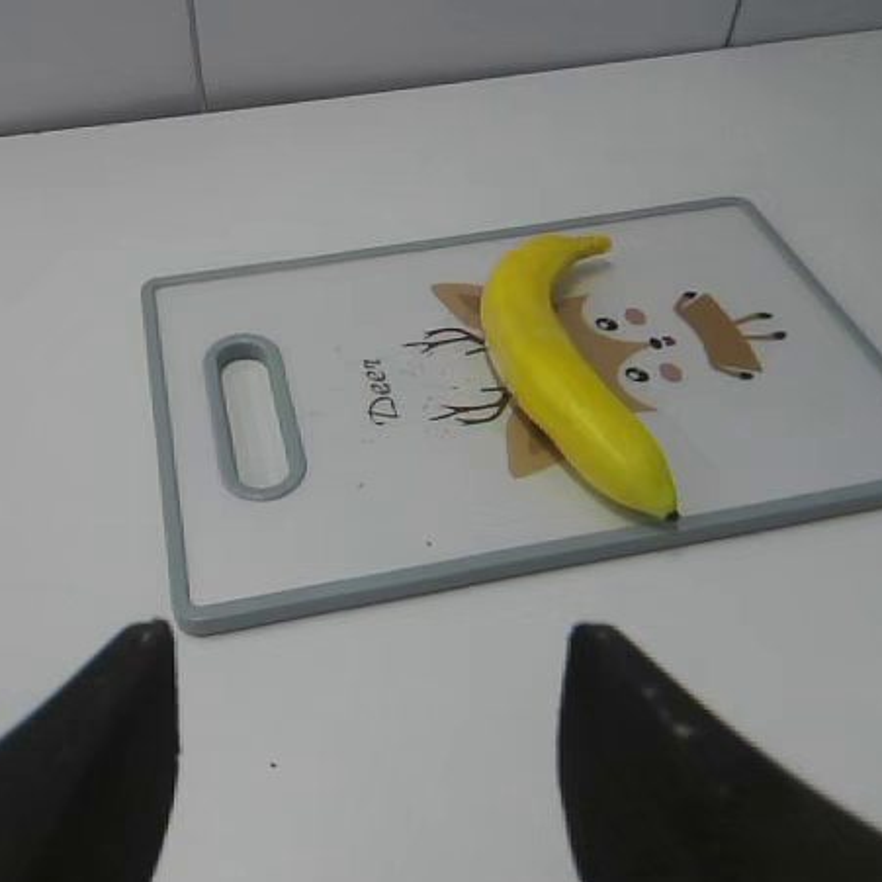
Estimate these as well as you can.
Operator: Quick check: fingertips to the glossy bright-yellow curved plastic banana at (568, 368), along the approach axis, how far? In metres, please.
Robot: About 0.323 metres.
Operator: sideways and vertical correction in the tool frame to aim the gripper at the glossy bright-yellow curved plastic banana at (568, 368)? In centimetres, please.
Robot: 9.6 centimetres to the right / 5.0 centimetres down.
